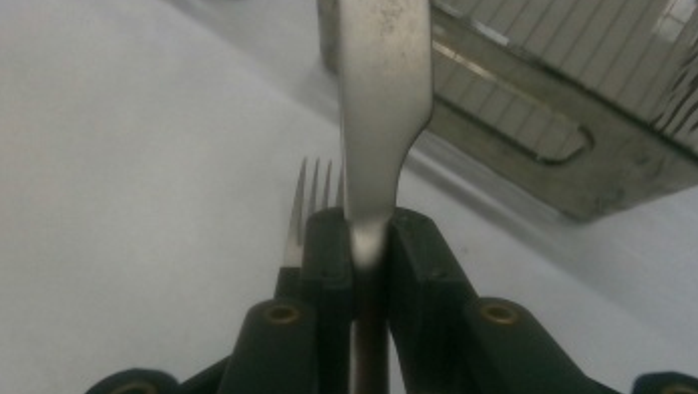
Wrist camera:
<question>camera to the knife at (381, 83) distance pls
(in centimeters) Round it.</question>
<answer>9 centimeters</answer>
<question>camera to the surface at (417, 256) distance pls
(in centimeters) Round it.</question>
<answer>8 centimeters</answer>
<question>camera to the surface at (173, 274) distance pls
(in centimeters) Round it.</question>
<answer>19 centimeters</answer>
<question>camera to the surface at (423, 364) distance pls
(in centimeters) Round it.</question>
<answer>7 centimeters</answer>
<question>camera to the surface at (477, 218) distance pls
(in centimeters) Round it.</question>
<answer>20 centimeters</answer>
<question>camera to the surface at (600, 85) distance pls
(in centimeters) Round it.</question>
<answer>22 centimeters</answer>
